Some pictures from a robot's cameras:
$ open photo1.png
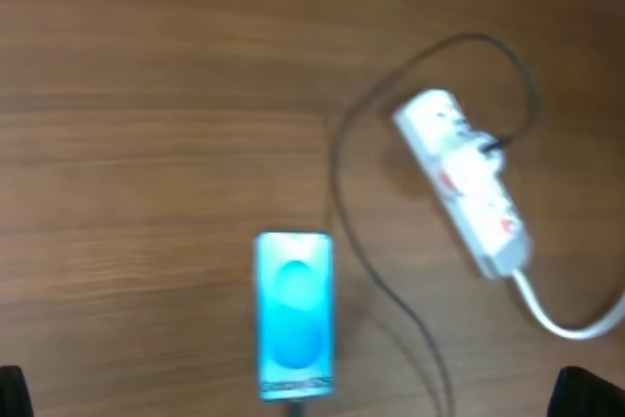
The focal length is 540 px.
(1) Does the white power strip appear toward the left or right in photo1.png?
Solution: right
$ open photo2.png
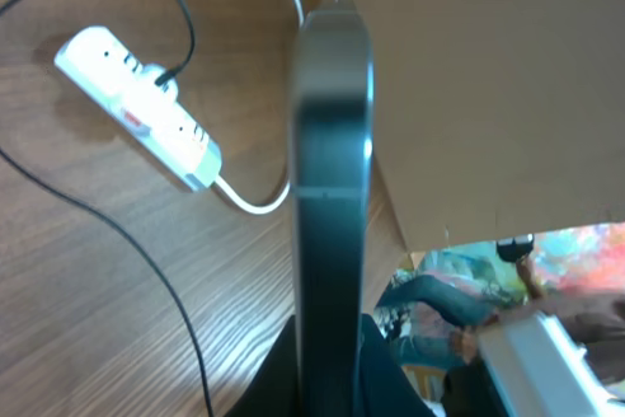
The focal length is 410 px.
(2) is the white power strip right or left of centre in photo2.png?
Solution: left
